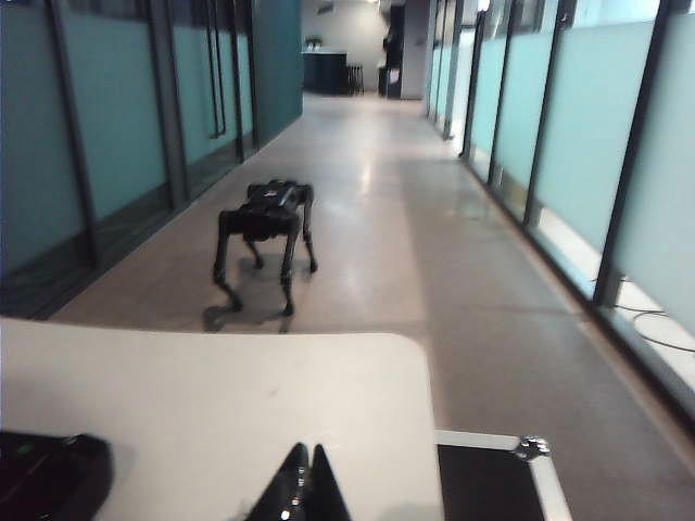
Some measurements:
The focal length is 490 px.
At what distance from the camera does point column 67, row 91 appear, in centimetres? 212.5 centimetres
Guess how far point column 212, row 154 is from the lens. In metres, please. 4.082 metres
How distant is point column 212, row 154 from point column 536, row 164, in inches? 99.7 inches
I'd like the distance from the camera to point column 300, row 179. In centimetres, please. 441.2 centimetres
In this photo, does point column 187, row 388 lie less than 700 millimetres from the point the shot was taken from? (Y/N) Y
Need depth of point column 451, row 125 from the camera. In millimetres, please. 5831 millimetres
